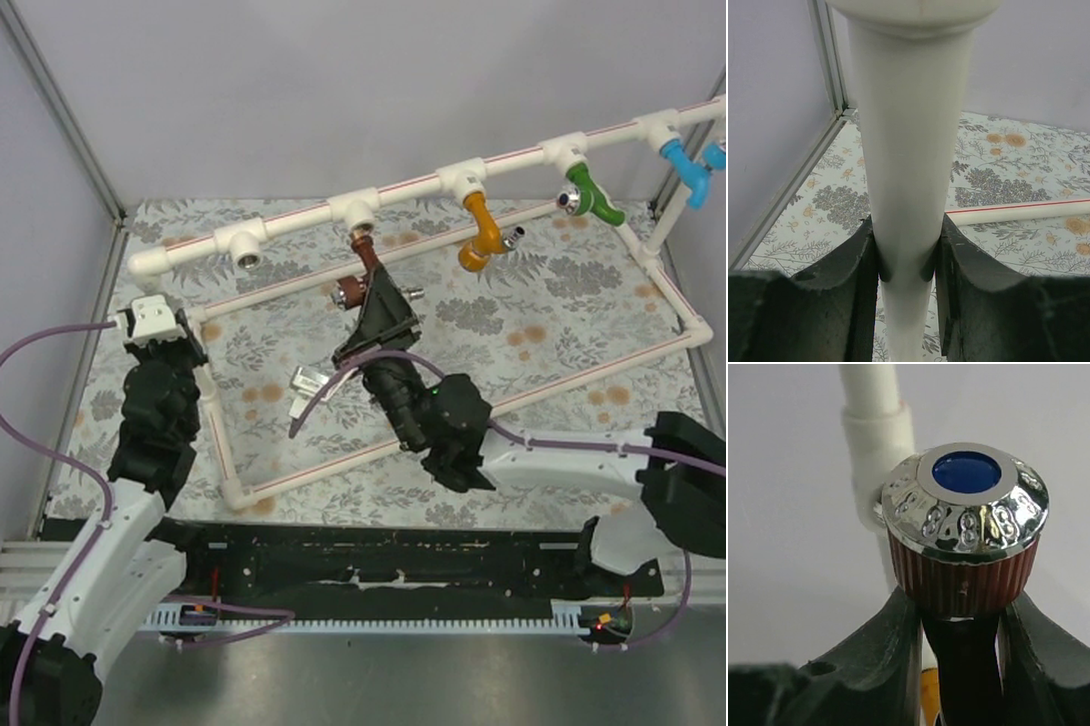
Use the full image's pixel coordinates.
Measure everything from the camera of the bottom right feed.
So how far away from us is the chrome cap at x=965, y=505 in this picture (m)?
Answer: around 0.095 meters
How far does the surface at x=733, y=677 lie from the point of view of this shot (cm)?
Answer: around 3.7 centimeters
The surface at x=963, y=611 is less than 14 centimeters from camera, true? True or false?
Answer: true
